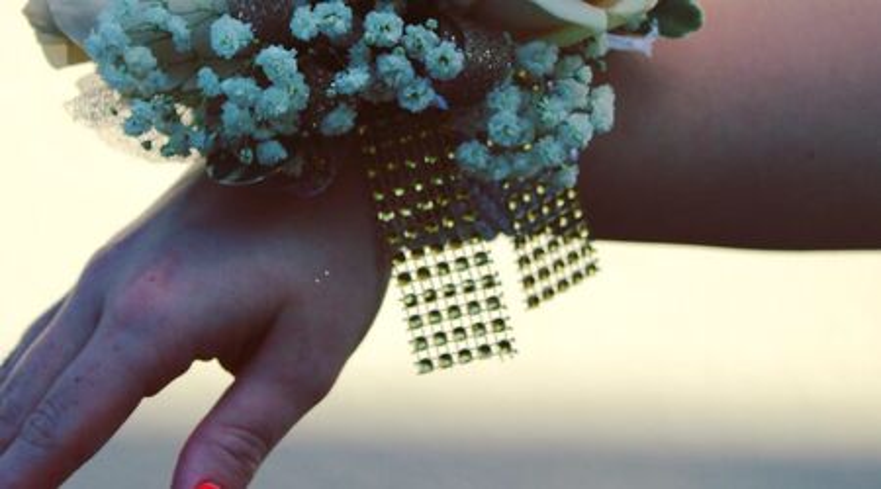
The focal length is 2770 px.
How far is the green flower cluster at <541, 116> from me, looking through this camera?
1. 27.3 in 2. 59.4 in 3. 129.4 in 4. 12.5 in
1.
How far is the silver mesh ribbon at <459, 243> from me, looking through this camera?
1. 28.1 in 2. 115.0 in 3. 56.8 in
1.
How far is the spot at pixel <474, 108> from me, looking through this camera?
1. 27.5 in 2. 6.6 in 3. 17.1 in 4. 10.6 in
1.
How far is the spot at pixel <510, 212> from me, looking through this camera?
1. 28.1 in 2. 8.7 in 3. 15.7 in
1.
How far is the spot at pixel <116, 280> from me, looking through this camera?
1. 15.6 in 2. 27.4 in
2.
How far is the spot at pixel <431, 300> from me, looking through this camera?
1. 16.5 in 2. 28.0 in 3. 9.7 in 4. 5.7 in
2.
